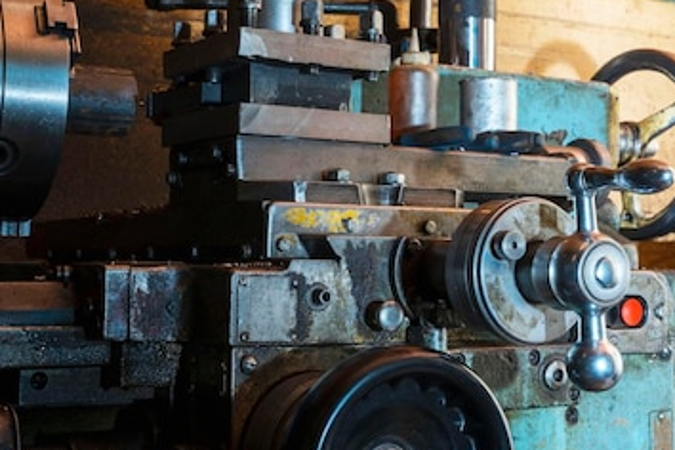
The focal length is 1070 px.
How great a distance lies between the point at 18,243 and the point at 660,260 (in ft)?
6.59

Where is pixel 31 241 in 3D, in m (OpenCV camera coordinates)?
(-0.54, 0.03, 1.86)

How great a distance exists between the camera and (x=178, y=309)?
1036mm

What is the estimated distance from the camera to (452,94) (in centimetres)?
159

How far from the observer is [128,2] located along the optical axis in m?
2.08

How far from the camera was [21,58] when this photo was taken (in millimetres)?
1209

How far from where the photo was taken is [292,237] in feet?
3.43

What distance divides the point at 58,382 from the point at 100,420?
0.64 ft

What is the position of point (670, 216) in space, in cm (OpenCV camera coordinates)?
(49, -1, 160)

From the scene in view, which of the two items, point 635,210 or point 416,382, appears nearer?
point 416,382

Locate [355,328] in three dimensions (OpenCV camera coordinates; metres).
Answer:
(0.02, 0.10, 1.04)

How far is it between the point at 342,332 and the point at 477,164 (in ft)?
1.18

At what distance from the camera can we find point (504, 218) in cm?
98

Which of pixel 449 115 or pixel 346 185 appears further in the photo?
pixel 449 115

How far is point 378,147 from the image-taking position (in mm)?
1230

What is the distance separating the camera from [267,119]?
114 cm

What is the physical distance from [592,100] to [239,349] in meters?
0.97

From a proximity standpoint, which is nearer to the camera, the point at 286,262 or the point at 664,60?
the point at 286,262

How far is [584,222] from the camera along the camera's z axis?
0.98 metres

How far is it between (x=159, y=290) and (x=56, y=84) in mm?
341

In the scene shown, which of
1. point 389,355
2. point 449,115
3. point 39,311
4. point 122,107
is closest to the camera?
point 389,355

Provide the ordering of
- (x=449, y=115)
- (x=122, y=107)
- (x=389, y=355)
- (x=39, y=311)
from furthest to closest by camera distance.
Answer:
(x=449, y=115) > (x=122, y=107) > (x=39, y=311) > (x=389, y=355)

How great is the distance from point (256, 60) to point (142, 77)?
988mm
